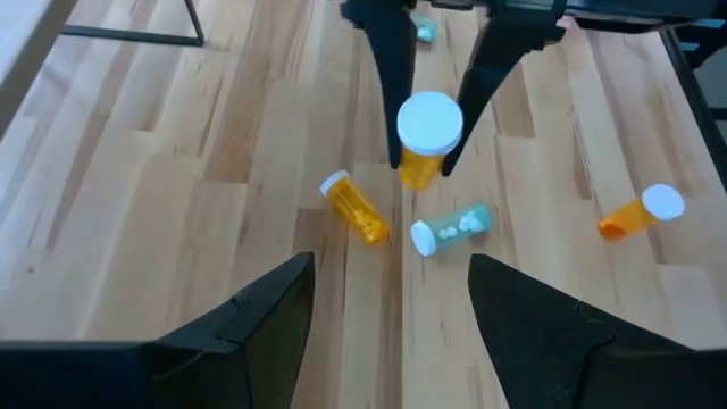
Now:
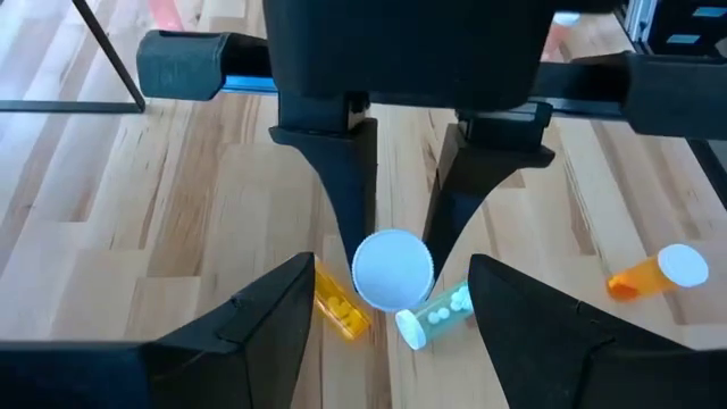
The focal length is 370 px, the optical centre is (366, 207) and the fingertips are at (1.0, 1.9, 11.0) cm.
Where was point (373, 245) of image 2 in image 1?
[412, 106]
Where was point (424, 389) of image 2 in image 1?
[429, 289]
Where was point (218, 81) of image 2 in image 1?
out of view
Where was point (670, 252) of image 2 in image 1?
[654, 191]
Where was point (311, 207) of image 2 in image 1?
[344, 137]
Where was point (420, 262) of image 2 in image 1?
[453, 121]
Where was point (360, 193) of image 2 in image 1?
[405, 68]
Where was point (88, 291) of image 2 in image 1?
[155, 187]
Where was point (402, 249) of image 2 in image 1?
[438, 109]
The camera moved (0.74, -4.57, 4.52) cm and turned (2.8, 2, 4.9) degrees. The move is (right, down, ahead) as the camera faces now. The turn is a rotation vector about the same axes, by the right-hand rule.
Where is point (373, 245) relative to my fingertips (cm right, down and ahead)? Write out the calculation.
Same point in image 1: (412, 106)
Lens distortion: small
Corrected for the turn = (412, 106) rotated by (-2.8, -2, -4.9) degrees = (391, 123)
Parallax in y = 123 - 245 = -122 px
Pixels from centre = 123 - 207 = -84 px
Depth = (focal length * move down - pixels from centre * move ahead) / parallax = (370 * (-4.57) - (-84) * 4.52) / (-122) = (-1690.9 - (-379.68)) / (-122) = -1311.22 / (-122) = 10.7 cm
Right of the camera = (x - centre x) * depth / focal length = (373 - 366) * 10.7 / 370 = 0.2 cm
Down from the camera = (y - centre y) * depth / focal length = (245 - 207) * 10.7 / 370 = 1.1 cm
From the fingertips = (right, down, depth) - fingertips = (0.2, 1.1, 10.7) - (1.0, 1.9, 11.0) = (-0.8, -0.8, -0.3) cm
Between the fingers? yes
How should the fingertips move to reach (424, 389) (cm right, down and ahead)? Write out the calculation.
Same point in image 1: (429, 289)
Lens distortion: small
Corrected for the turn = (429, 289) rotated by (-2.8, -2, -4.9) degrees = (424, 302)
Parallax in y = 302 - 389 = -87 px
Pixels from centre = 302 - 207 = 95 px
Depth = (focal length * move down - pixels from centre * move ahead) / parallax = (370 * (-4.57) - 95 * 4.52) / (-87) = (-1690.9 - 429.4) / (-87) = -2120.3 / (-87) = 24.4 cm
Right of the camera = (x - centre x) * depth / focal length = (424 - 366) * 24.4 / 370 = 3.8 cm
Down from the camera = (y - centre y) * depth / focal length = (389 - 207) * 24.4 / 370 = 12.0 cm
From the fingertips = (right, down, depth) - fingertips = (3.8, 12.0, 24.4) - (1.0, 1.9, 11.0) = (2.8, 10.1, 13.4) cm
Between the fingers? no
